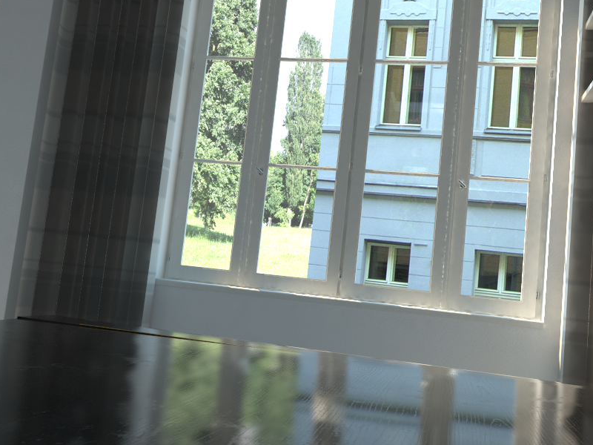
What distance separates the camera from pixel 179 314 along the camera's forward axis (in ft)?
11.5

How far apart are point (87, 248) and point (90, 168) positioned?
44 centimetres

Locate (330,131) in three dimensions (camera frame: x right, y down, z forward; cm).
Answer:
(18, -49, 356)

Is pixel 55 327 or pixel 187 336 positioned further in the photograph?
pixel 187 336

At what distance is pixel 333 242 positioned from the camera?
3479mm

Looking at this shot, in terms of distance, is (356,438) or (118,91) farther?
(118,91)

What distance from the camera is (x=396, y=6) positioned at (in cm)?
356

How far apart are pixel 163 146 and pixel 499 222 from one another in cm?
183

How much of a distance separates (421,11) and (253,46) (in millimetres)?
946

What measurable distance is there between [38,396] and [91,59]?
10.8 ft

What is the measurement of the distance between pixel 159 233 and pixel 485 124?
1793mm

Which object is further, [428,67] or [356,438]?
[428,67]

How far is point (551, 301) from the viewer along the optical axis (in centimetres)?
313

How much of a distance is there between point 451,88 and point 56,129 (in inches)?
87.8

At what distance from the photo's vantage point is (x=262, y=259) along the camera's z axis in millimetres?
3556

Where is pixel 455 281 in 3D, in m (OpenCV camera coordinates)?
(0.80, 0.29, 3.33)

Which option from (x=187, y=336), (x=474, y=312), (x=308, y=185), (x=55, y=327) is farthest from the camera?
(x=308, y=185)

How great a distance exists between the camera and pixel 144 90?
12.0ft

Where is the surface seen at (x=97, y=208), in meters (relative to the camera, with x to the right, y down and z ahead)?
(-1.08, -0.08, 3.54)

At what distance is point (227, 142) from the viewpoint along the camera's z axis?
145 inches

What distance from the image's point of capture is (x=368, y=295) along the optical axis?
341 cm

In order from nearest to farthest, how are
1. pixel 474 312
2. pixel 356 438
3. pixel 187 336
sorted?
pixel 356 438 < pixel 187 336 < pixel 474 312

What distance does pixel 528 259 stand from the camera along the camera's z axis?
3.26 metres
